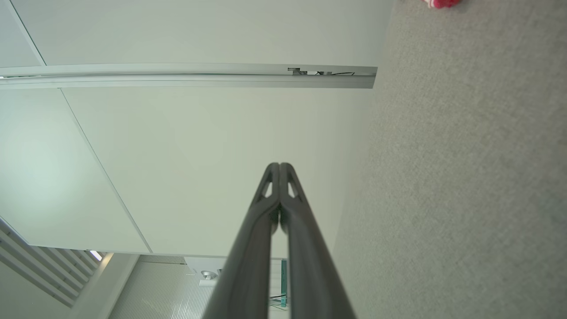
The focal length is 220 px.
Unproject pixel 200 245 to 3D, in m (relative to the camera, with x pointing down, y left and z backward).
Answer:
(0.488, 0.449, -1.180)

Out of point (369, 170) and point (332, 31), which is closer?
point (369, 170)

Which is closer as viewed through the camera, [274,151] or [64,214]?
[274,151]

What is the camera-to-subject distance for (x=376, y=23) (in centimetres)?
55.9

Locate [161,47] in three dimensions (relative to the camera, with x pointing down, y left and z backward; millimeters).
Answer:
(-305, 340, -601)

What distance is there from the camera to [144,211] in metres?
1.023

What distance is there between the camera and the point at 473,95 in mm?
151

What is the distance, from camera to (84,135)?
780 millimetres

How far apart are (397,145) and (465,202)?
113 mm

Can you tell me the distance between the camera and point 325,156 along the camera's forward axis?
0.810 meters

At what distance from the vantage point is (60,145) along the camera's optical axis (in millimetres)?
811

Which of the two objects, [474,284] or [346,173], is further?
[346,173]

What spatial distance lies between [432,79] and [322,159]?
2.055 feet

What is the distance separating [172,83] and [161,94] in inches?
2.32

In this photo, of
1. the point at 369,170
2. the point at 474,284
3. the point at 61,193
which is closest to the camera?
the point at 474,284

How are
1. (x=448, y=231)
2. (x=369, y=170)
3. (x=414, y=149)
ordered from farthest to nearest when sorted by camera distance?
(x=369, y=170), (x=414, y=149), (x=448, y=231)

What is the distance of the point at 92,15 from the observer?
1.808ft

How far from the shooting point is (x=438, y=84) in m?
0.188

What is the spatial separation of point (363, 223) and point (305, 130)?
43.6cm

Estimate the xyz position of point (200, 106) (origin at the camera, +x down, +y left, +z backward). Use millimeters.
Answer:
(-161, 269, -705)

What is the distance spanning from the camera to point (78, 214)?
1.046 m

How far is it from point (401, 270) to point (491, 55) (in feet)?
0.718

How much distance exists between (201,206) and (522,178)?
1.033m
